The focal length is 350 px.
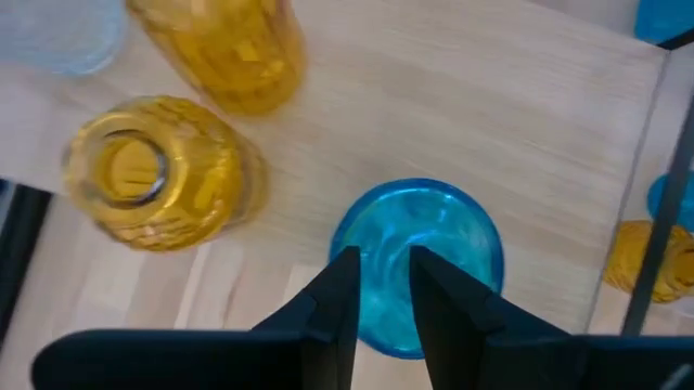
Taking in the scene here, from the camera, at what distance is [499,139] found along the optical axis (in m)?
0.22

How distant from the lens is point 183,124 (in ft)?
0.40

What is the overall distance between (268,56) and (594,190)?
0.688 feet

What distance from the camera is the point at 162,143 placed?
11.6 centimetres

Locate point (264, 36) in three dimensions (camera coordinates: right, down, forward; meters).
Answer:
(-0.035, -0.067, 0.143)

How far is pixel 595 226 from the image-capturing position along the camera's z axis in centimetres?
22.0

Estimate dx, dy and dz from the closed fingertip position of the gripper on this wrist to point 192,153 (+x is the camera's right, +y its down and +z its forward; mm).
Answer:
(-65, -35, 13)

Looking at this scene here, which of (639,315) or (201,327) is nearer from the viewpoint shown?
(639,315)

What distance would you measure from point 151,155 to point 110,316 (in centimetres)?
31.3

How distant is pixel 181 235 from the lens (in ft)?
0.43

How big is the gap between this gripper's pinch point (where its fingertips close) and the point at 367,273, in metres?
0.02

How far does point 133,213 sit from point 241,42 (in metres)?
0.08

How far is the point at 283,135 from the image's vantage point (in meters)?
0.21

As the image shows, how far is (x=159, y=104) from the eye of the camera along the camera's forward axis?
12.0 cm

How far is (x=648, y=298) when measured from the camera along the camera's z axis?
18.5cm

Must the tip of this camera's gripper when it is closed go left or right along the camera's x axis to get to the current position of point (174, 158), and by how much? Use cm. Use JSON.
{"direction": "left", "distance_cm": 6.9}

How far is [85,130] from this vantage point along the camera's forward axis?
0.366ft

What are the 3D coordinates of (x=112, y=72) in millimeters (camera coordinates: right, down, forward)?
(-139, -74, 203)

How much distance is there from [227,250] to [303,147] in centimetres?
18.7

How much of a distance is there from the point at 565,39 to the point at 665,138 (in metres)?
0.27

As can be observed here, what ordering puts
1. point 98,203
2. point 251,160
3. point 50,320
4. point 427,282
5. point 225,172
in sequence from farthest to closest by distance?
point 50,320
point 251,160
point 225,172
point 98,203
point 427,282

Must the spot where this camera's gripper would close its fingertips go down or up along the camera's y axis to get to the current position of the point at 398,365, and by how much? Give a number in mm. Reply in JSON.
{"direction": "down", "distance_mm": 153}

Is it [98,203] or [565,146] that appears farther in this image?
[565,146]

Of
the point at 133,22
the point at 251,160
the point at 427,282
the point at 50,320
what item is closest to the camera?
the point at 427,282

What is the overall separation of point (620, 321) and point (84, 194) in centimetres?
48.3

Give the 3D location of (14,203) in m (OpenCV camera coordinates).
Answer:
(-0.311, 0.004, 0.323)

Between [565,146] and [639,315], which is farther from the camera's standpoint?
[565,146]
